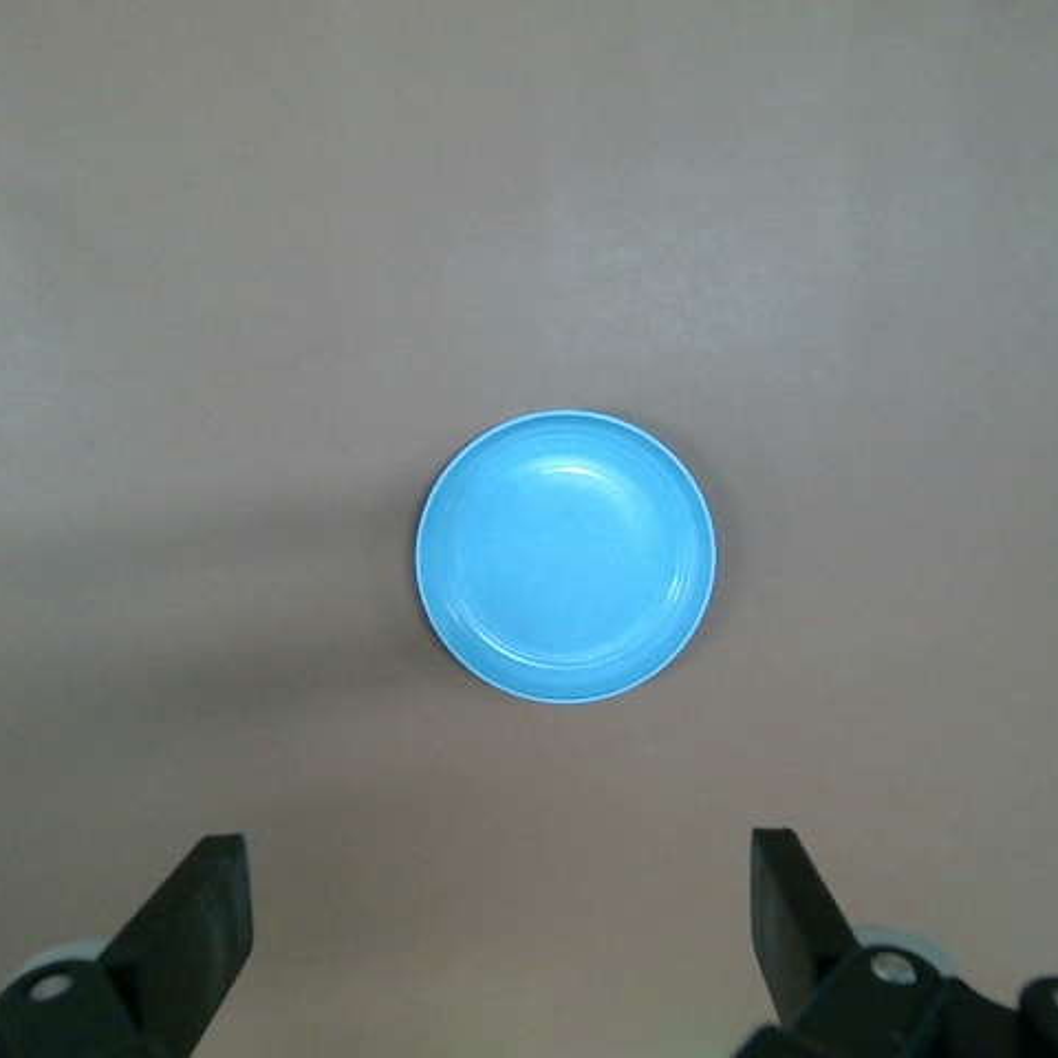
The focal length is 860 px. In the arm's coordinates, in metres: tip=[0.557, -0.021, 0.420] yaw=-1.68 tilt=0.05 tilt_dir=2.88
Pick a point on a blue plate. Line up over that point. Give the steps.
Blue plate: pixel (565, 538)
Going straight down, the gripper lands at: (540, 519)
Gap right in the picture ≈ 0.017 m
Gap up in the picture ≈ -0.014 m
Picture right, in the arm's axes = (cos(yaw), sin(yaw)) = (cos(-1.68), sin(-1.68)) = (-0.109, -0.994)
Picture up, in the arm's axes = (-sin(yaw), cos(yaw)) = (0.994, -0.109)
Move = gap right × picture right + gap up × picture up = 0.017 × (-0.109, -0.994) + (-0.014) × (0.994, -0.109) = (-0.016, -0.015) m
New position = tip + move = (0.557, -0.021) + (-0.016, -0.015) = (0.541, -0.036) m
Distance to move = √((-0.016)² + (-0.015)²) = 0.022 m
Lined up before moving (within 0.02 m)? 0.022 ≥ 0.02, so no
